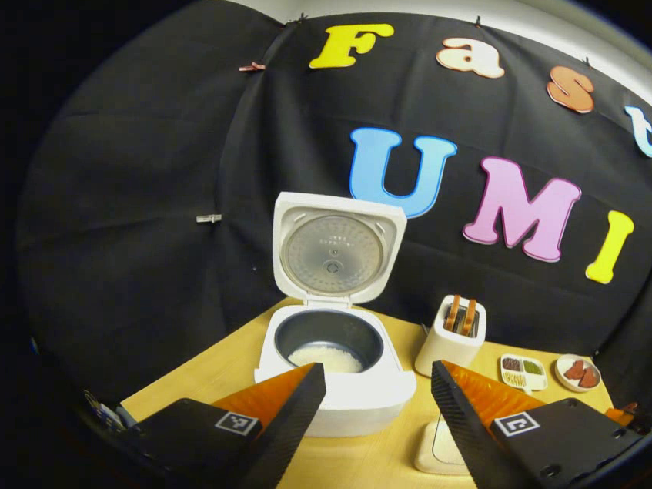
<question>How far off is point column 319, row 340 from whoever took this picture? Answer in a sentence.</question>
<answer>I'd say 0.52 m.</answer>
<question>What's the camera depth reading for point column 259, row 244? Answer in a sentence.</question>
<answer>I'd estimate 0.95 m.</answer>
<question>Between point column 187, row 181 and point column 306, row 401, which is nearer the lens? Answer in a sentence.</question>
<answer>I'd say point column 306, row 401.</answer>
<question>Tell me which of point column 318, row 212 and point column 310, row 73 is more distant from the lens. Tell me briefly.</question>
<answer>Probably point column 310, row 73.</answer>
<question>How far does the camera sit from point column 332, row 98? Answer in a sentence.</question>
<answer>The camera is 0.74 m from point column 332, row 98.</answer>
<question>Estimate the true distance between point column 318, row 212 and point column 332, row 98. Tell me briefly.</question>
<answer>0.60 m or so.</answer>
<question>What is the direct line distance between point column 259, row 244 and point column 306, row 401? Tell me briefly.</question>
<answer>approx 0.88 m</answer>
